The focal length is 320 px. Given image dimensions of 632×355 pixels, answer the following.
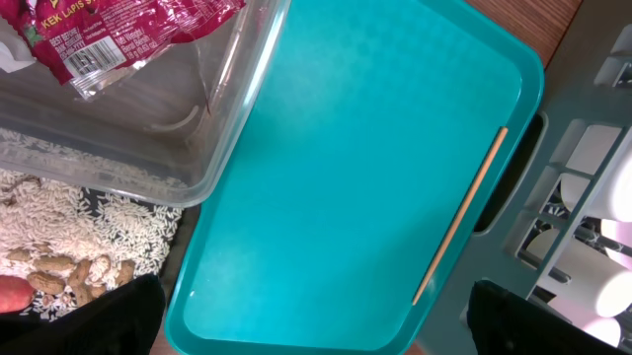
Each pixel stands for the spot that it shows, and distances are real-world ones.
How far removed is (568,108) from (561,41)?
0.081 m

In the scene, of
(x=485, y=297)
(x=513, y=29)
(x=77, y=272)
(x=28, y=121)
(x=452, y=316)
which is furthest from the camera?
(x=452, y=316)

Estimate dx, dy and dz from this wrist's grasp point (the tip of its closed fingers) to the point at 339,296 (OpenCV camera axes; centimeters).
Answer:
(2.7, 10.2, 27.5)

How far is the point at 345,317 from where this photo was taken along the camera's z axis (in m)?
0.383

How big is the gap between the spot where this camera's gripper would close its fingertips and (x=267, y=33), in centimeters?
13.2

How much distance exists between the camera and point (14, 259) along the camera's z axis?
243 millimetres

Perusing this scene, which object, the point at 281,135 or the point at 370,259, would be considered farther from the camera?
the point at 370,259

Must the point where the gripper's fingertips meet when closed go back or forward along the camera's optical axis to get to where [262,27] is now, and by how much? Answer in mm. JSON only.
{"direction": "forward", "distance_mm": 81}

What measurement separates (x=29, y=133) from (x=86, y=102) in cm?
4.1

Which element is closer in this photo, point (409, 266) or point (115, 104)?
point (115, 104)

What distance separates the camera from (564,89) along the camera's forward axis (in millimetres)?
329

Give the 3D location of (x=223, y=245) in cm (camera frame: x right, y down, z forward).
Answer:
(-8.9, 6.3, 30.6)

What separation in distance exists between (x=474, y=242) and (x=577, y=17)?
0.263 m

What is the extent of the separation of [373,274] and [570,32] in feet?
1.105

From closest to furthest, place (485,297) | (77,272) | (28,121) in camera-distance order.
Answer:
(485,297) < (28,121) < (77,272)

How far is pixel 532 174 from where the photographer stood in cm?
34.2

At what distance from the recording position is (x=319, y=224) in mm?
332

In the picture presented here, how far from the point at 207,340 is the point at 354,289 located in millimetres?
167

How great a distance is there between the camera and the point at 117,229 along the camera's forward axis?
0.881 ft

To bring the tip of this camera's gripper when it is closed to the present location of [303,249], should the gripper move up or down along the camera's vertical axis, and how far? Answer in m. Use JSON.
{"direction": "down", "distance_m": 0.041}

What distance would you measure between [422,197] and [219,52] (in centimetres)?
25.4

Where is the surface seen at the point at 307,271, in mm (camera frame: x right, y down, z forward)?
(-10, 100, 346)

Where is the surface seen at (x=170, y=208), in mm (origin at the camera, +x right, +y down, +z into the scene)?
(-127, 26, 278)

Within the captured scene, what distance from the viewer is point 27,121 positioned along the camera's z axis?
8.88 inches

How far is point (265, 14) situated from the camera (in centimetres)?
17.4

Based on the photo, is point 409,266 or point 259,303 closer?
point 259,303

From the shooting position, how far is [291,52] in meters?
0.271
